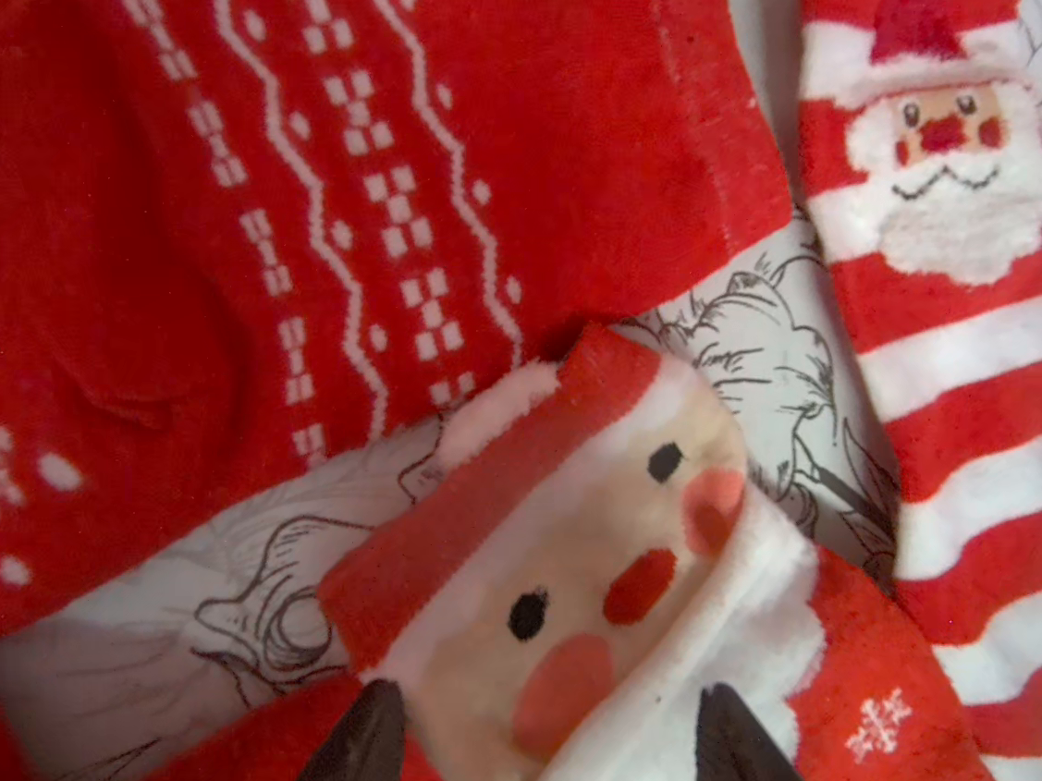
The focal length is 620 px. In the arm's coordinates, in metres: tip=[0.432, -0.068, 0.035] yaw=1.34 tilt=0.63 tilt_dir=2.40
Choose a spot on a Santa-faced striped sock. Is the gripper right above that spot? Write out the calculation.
Santa-faced striped sock: at (955, 360)
Spot straight below the gripper: (528, 682)
Offset right in the picture ≈ 0.098 m
Offset up in the picture ≈ 0.055 m
Picture right, in the arm's axes = (cos(yaw), sin(yaw)) = (cos(1.34), sin(1.34)) = (0.229, 0.973)
Picture up, in the arm's axes = (-sin(yaw), cos(yaw)) = (-0.973, 0.229)
Move = offset right · picture right + offset up · picture up = 0.098 · (0.229, 0.973) + 0.055 · (-0.973, 0.229) = (-0.031, 0.108) m
Goal = tip + move = (0.432, -0.068) + (-0.031, 0.108) = (0.401, 0.040) m
Distance to move = √((-0.031)² + 0.108²) = 0.112 m
Lined up (within 0.02 m)? 0.112 ≥ 0.02, so no
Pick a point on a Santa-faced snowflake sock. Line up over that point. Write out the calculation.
Santa-faced snowflake sock: at (590, 573)
Spot straight below the gripper: (528, 682)
Offset right in the picture ≈ 0.012 m
Offset up in the picture ≈ 0.016 m
Picture right, in the arm's axes = (cos(yaw), sin(yaw)) = (cos(1.34), sin(1.34)) = (0.229, 0.973)
Picture up, in the arm's axes = (-sin(yaw), cos(yaw)) = (-0.973, 0.229)
Move = offset right · picture right + offset up · picture up = 0.012 · (0.229, 0.973) + 0.016 · (-0.973, 0.229) = (-0.013, 0.015) m
Goal = tip + move = (0.432, -0.068) + (-0.013, 0.015) = (0.419, -0.053) m
Distance to move = √((-0.013)² + 0.015²) = 0.01985 m
Lined up to begin with (within 0.02 m)? 0.01985 < 0.02, so yes
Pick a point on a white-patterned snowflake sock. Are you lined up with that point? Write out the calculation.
White-patterned snowflake sock: at (271, 157)
Spot straight below the gripper: (528, 682)
Offset right in the picture ≈ -0.043 m
Offset up in the picture ≈ 0.082 m
Picture right, in the arm's axes = (cos(yaw), sin(yaw)) = (cos(1.34), sin(1.34)) = (0.229, 0.973)
Picture up, in the arm's axes = (-sin(yaw), cos(yaw)) = (-0.973, 0.229)
Move = offset right · picture right + offset up · picture up = -0.043 · (0.229, 0.973) + 0.082 · (-0.973, 0.229) = (-0.090, -0.023) m
Goal = tip + move = (0.432, -0.068) + (-0.090, -0.023) = (0.342, -0.091) m
Distance to move = √((-0.090)² + (-0.023)²) = 0.093 m
Lined up (within 0.02 m)? 0.093 ≥ 0.02, so no
